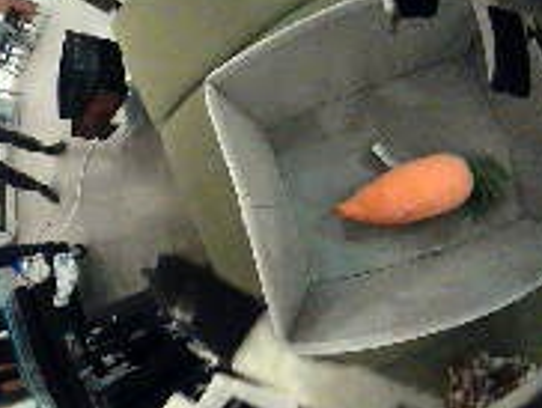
The point at (284, 263) is how far from the camera?
1) 199 mm
2) 62 mm
3) 135 mm
4) 91 mm
1) 199 mm
Say the depth of the point at (156, 37).
1) 429 mm
2) 842 mm
3) 219 mm
4) 1650 mm
1) 429 mm
quick q: the point at (162, 326) under 300 mm from the cam?
1) No
2) Yes
1) No
how far between the point at (284, 263) and the point at (156, 201)
1) 1760 mm
2) 562 mm
3) 3114 mm
4) 994 mm
4) 994 mm
